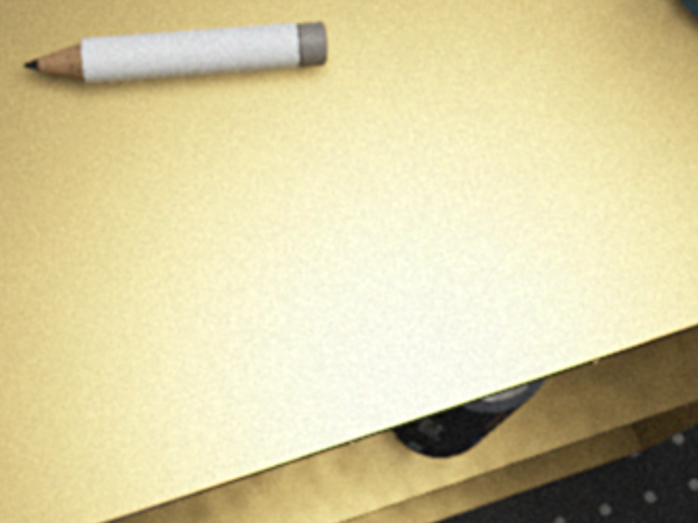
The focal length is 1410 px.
Is the separation between the marker located at (190, 52) and the camera under 78 cm? Yes or no?
Yes.

Compute the depth of pixel (458, 154) in camera coordinates. Roughly is fine.
~41 cm.

How far does pixel (250, 252) lie from the point of view of this shot? Roughly is fine.
~40 cm.

depth from camera for pixel (422, 405)
Roughly is fine.
~39 cm.

